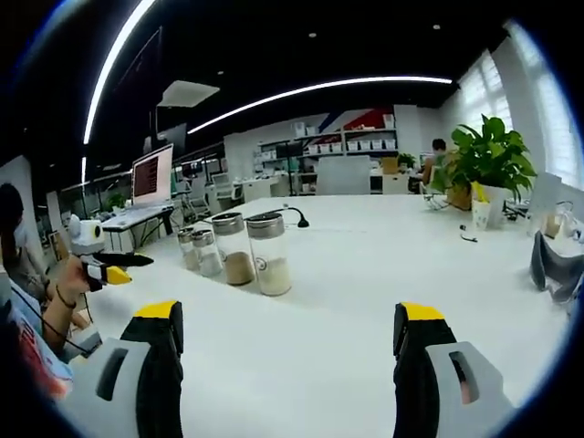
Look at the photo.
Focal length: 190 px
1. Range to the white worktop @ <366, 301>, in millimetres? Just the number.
243
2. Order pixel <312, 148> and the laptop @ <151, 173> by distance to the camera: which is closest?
laptop @ <151, 173>
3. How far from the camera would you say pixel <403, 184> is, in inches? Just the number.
97.8
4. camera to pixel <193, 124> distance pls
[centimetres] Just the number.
432.6
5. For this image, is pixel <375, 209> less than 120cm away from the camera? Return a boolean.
true
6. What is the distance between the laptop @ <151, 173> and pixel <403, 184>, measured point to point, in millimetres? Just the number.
2945
